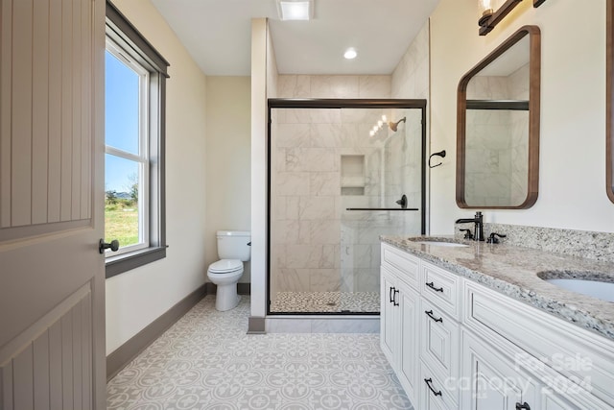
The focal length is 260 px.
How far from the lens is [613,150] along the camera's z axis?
873mm

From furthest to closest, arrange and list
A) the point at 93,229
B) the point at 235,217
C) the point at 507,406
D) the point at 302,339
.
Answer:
the point at 235,217
the point at 302,339
the point at 93,229
the point at 507,406

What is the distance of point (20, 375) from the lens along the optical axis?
1.83ft

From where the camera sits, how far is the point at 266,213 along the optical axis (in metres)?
2.20

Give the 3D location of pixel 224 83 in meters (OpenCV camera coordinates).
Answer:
(-0.97, -1.44, 3.03)

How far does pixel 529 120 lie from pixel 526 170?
0.76 feet

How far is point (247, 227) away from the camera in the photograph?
119 inches

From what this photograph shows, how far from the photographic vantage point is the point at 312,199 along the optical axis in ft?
9.68

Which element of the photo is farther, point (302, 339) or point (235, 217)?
point (235, 217)

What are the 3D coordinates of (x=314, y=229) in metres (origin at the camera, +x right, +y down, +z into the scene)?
(0.08, 0.28, 2.98)

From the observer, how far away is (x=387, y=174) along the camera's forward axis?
9.05 ft

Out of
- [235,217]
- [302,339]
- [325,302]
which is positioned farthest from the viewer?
[235,217]

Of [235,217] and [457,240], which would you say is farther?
[235,217]

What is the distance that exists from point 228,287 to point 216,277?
22 centimetres

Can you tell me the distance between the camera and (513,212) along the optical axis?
131cm

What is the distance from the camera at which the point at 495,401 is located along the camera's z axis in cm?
73

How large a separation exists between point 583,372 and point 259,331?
2010 millimetres

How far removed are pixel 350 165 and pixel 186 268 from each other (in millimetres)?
2041

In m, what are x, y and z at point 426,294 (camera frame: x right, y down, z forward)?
(0.53, 0.40, 1.14)

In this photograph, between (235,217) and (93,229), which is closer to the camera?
(93,229)

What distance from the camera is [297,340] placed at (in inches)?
80.2

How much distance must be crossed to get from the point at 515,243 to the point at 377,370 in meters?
1.13

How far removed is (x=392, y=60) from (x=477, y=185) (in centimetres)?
191
